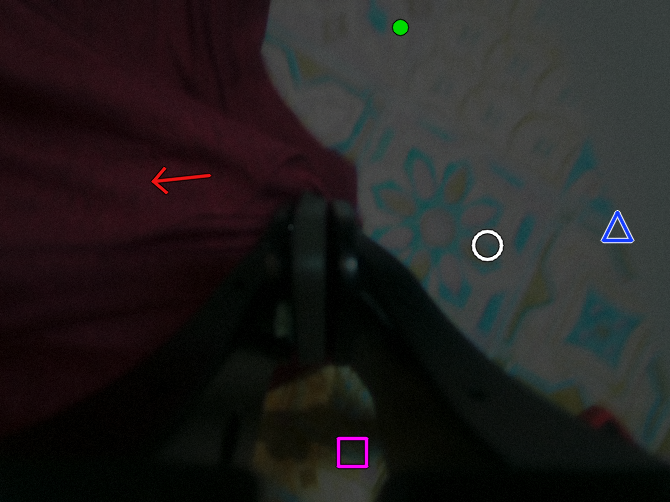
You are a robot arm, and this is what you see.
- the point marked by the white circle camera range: 0.187 m
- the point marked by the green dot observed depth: 0.193 m
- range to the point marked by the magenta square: 0.173 m
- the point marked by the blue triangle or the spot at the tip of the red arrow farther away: the point marked by the blue triangle
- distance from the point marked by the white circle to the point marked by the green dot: 0.117 m
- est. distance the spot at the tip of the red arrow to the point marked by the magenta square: 0.147 m
